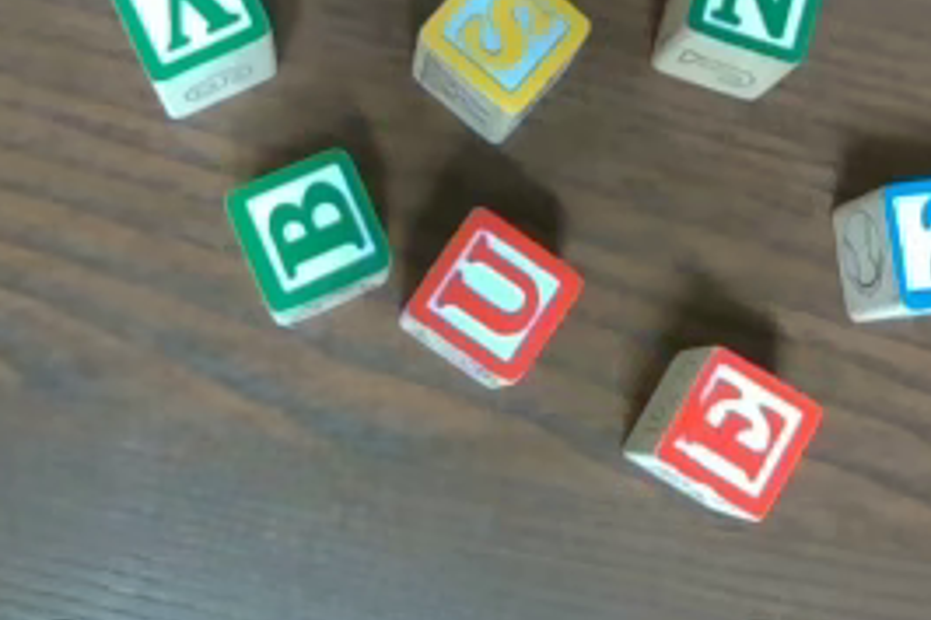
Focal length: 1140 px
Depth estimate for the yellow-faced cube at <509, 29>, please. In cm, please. ~26.3cm
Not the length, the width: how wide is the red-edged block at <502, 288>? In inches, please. ~1.2in
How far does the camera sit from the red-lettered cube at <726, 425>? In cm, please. ~25.5cm
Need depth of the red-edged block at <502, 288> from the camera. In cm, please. ~25.6cm
